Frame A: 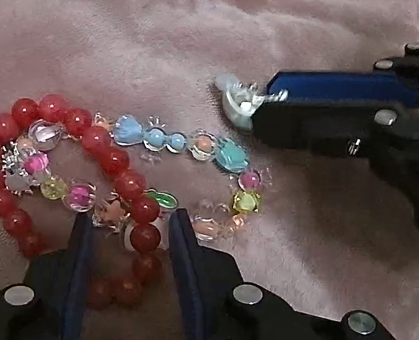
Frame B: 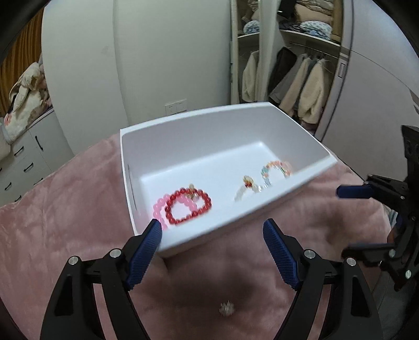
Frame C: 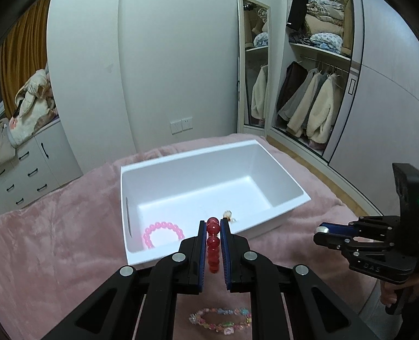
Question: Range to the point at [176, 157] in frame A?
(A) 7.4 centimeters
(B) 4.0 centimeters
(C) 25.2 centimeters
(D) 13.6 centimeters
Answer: (D) 13.6 centimeters

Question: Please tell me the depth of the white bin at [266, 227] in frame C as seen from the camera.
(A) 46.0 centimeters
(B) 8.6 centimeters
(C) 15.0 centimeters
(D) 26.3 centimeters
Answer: (D) 26.3 centimeters

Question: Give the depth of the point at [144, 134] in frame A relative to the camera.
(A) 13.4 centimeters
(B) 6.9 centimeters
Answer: (A) 13.4 centimeters

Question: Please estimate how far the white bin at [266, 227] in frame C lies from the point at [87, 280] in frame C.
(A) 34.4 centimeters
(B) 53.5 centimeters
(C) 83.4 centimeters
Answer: (A) 34.4 centimeters

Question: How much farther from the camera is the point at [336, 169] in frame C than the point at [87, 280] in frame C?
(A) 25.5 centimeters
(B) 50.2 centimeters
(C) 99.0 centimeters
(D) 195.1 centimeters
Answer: (C) 99.0 centimeters

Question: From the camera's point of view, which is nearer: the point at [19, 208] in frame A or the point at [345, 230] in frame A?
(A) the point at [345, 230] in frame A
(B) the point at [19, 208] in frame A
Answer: (B) the point at [19, 208] in frame A

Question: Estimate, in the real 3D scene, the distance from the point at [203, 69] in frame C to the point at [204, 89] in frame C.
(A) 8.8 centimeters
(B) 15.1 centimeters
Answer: (B) 15.1 centimeters

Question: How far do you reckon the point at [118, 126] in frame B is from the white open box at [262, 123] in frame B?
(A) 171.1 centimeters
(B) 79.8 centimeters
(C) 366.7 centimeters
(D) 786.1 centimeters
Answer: (B) 79.8 centimeters

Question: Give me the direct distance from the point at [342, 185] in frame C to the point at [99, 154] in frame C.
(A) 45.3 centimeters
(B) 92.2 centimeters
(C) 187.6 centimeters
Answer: (C) 187.6 centimeters

